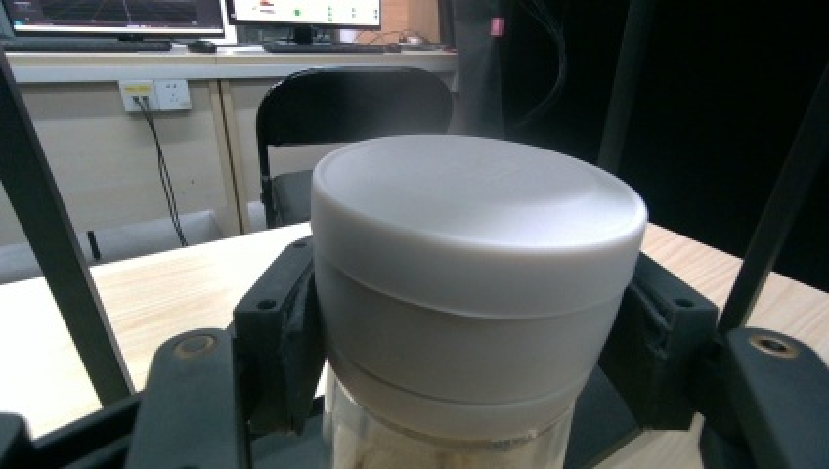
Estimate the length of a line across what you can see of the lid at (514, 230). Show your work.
Actual size: about 5.2 cm
Endpoints: (312, 208), (639, 245)
Size in the image = sqrt((639 - 312)^2 + (245 - 208)^2) = 329 px
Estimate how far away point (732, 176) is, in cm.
109.6
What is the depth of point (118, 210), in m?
1.358
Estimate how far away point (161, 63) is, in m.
1.268
